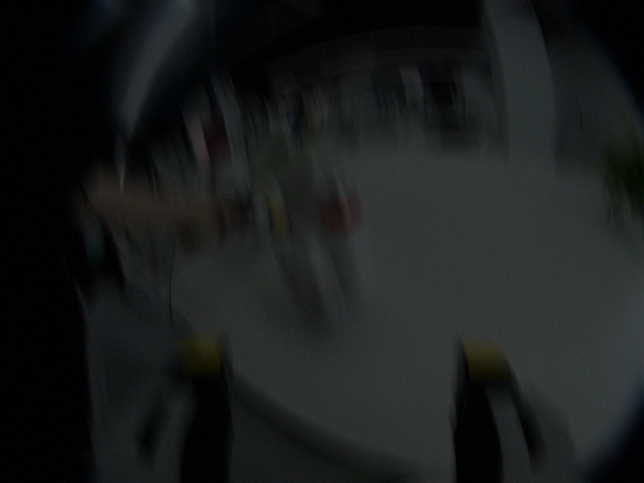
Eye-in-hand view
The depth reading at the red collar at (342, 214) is 19.8cm.
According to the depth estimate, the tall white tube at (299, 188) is 21.4cm from the camera.
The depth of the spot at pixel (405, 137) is 201.0cm.
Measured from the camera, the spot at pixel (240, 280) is 36.2cm away.
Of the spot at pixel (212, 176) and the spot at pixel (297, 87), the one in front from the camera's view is the spot at pixel (212, 176).
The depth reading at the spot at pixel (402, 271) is 29.8cm.
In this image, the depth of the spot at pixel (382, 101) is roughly 398.1cm.
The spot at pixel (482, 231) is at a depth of 32.0cm.
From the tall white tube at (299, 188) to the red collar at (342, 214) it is 5.6cm.
